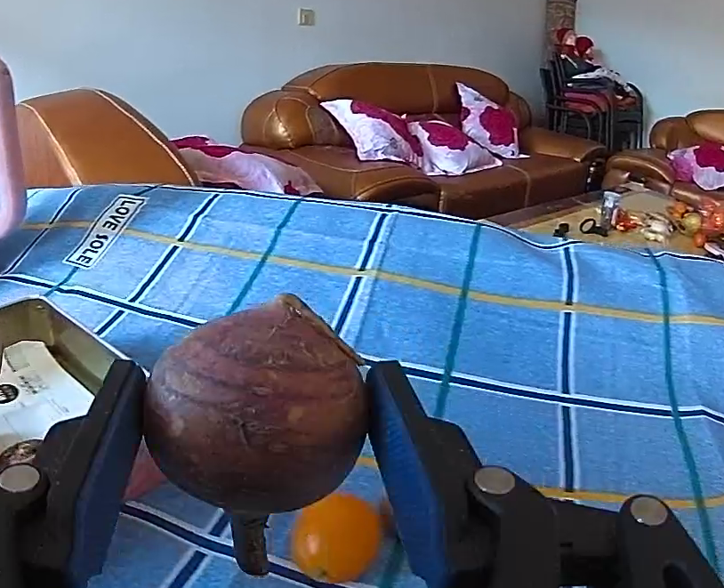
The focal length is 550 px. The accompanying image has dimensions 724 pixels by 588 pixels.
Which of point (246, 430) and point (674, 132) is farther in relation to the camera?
point (674, 132)

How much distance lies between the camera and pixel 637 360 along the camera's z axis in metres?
0.341

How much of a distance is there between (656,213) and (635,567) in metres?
2.078

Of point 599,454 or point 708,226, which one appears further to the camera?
point 708,226

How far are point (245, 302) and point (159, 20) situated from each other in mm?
2265

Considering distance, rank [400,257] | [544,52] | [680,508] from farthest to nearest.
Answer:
[544,52] → [400,257] → [680,508]

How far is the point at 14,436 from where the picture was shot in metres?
0.247

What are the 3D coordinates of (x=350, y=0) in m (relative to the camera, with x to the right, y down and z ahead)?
(-0.007, -1.612, 2.727)

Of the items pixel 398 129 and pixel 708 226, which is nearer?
pixel 708 226

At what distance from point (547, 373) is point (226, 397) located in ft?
0.918

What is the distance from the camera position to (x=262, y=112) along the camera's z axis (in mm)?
2444

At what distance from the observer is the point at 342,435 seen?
0.358 feet

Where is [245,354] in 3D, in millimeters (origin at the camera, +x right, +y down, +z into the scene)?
(-24, 13, 110)

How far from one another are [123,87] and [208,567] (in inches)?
93.96

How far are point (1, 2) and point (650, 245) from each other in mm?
2577

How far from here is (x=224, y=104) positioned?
247.5cm

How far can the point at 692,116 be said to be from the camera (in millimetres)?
3137

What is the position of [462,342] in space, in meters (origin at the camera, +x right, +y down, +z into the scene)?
(0.067, 0.033, 0.356)

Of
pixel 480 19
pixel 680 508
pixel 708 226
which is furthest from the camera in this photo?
pixel 480 19

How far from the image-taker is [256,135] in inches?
95.90

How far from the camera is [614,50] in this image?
366.8 centimetres

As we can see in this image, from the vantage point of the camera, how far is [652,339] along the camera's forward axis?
350 millimetres

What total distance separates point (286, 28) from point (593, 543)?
285.7cm
